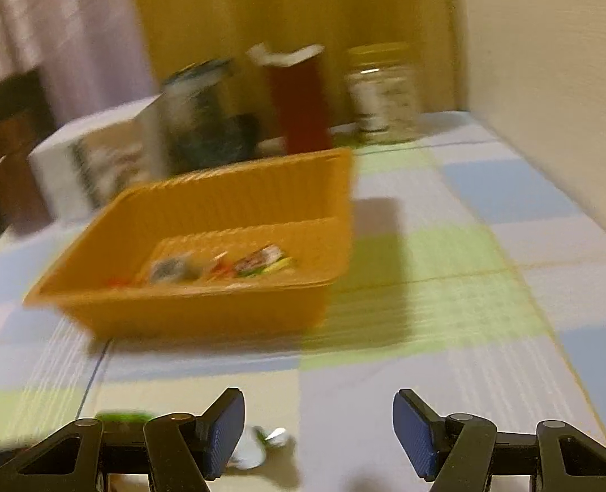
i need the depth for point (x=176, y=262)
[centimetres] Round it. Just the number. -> 37
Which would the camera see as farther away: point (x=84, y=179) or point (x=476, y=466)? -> point (x=84, y=179)
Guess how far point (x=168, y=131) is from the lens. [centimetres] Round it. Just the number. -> 61
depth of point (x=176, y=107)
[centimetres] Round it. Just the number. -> 55
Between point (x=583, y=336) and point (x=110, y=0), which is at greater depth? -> point (x=110, y=0)
